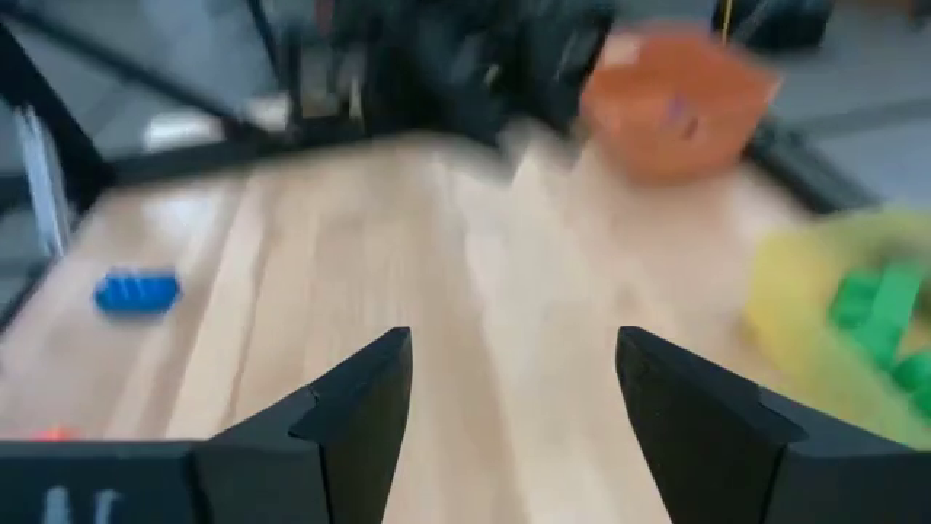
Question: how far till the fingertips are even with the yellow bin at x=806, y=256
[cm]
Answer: ~20.8cm

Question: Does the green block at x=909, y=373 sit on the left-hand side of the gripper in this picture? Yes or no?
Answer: No

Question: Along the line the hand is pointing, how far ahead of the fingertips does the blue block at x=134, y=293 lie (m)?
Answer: ~0.273m

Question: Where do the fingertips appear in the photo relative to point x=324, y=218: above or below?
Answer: Below

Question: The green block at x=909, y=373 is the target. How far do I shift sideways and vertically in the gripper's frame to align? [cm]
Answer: Right: 23.9cm; down: 9.4cm

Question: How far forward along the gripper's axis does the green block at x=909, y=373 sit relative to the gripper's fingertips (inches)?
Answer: ~5.1in

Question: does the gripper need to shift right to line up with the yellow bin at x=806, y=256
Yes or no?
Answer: Yes

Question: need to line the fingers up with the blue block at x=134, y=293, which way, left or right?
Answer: Left

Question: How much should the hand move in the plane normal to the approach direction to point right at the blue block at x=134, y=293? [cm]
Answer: Left: 30.0cm; down: 10.9cm

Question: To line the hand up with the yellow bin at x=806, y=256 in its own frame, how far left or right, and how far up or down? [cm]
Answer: Right: 22.3cm; down: 5.2cm

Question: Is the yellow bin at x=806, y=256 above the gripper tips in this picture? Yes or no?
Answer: Yes

